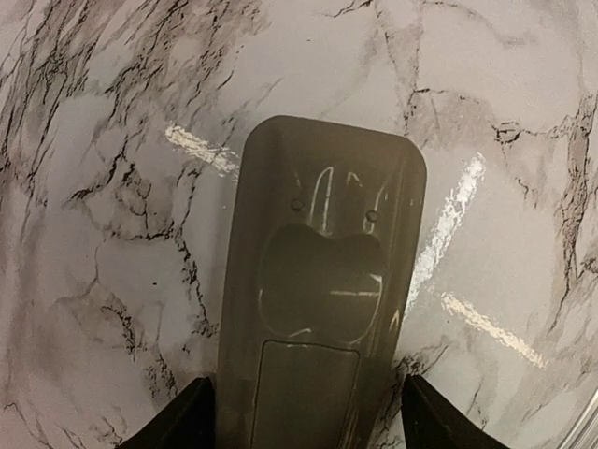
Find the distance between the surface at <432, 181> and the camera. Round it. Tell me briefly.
Approximately 0.09 m.
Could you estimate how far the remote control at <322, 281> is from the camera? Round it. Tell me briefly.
Estimated at 0.07 m.
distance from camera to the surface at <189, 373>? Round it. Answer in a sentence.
It's roughly 0.10 m from the lens.
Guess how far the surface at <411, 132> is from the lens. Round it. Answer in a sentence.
It's roughly 0.09 m from the lens.
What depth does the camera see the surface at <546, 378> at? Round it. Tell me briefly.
0.10 m, roughly.
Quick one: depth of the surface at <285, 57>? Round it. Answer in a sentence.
The depth is 0.09 m.
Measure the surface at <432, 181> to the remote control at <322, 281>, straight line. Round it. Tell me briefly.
About 0.05 m, straight-line.
